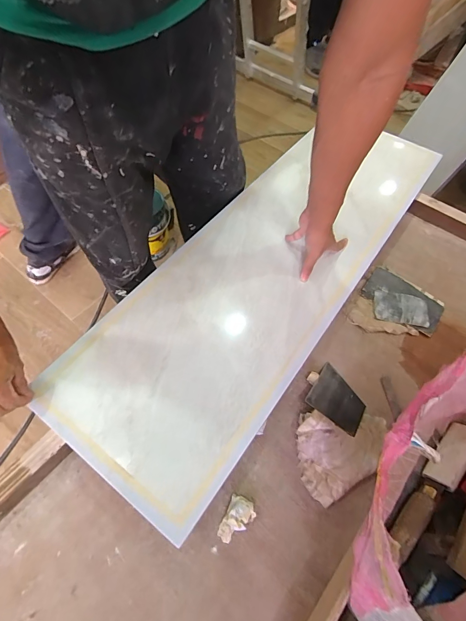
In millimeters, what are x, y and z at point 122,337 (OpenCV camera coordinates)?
(-190, 46, 586)

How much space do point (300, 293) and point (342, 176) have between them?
0.787 feet

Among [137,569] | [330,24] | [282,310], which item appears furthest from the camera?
[330,24]

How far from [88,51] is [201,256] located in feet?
1.165

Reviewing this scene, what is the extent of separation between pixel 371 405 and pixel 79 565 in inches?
19.80

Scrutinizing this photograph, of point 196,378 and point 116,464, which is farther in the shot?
point 196,378

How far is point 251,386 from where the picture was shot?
21.41 inches

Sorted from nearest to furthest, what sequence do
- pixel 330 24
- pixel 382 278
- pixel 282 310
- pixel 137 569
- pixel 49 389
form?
pixel 137 569 → pixel 49 389 → pixel 282 310 → pixel 382 278 → pixel 330 24

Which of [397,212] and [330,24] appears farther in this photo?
[330,24]

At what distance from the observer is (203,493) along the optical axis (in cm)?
47.0

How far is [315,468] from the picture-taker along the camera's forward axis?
52.3cm

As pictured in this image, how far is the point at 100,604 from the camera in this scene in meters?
0.446

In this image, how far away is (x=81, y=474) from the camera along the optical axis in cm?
52.6

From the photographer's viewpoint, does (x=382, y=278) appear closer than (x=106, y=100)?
No

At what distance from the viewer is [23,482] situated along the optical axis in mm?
493

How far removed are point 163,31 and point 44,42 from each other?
148 millimetres

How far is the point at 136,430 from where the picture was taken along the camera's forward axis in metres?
0.508

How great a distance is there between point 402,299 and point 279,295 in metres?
0.252

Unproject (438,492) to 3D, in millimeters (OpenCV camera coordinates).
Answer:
(262, 232, 432)

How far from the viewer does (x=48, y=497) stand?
1.661 ft

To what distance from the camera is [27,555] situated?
18.43 inches

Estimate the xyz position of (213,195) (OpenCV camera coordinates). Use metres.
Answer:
(-0.043, -0.253, 0.746)

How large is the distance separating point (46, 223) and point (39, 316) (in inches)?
11.24
